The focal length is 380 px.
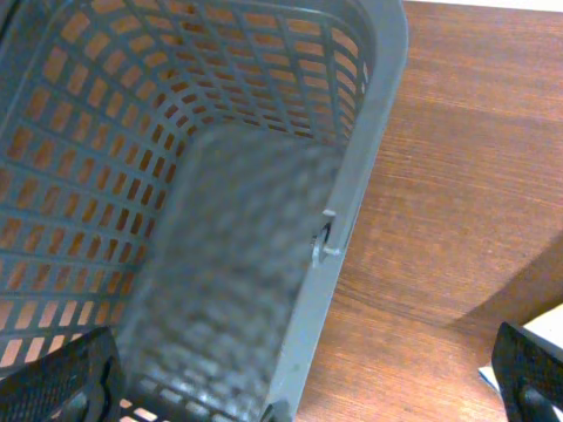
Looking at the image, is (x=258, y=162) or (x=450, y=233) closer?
(x=450, y=233)

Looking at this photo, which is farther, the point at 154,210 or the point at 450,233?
the point at 154,210

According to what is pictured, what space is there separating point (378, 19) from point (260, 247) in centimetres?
31.0

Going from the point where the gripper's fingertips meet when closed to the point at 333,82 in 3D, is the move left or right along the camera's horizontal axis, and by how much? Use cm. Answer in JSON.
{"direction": "right", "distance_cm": 4.0}

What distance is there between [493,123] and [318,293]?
0.384m

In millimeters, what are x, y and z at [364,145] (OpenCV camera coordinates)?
(44, -34, 198)

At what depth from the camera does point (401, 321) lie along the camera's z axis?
0.433m

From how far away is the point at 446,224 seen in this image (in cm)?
44.2

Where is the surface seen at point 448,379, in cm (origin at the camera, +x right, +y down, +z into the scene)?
(18.5, 18.6, 40.6)

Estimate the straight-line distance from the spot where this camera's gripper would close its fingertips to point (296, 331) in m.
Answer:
0.103

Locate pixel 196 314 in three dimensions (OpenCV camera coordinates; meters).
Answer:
(-0.103, 0.127, 0.473)

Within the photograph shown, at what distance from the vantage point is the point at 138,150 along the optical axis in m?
0.442

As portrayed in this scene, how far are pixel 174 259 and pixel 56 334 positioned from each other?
0.481ft

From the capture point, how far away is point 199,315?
47.1 cm

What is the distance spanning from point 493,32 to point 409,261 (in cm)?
32.2

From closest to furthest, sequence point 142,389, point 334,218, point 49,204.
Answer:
point 334,218 → point 49,204 → point 142,389

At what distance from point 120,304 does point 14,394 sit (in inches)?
17.94

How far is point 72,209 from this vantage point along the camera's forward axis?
0.396 m

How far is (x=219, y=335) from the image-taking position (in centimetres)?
45.9

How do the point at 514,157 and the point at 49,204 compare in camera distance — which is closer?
the point at 49,204

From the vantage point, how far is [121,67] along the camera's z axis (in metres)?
0.380

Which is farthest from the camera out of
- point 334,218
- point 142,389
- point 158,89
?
point 142,389

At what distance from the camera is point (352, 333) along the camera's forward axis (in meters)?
0.445

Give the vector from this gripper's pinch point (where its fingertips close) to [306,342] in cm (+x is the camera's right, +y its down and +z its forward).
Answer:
(0.7, 3.3, 9.7)

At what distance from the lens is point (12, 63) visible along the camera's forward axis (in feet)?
0.983

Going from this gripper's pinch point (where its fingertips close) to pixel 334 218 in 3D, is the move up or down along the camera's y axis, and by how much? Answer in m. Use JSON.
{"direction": "up", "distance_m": 0.030}

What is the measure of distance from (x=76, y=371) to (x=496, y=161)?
1.572 feet
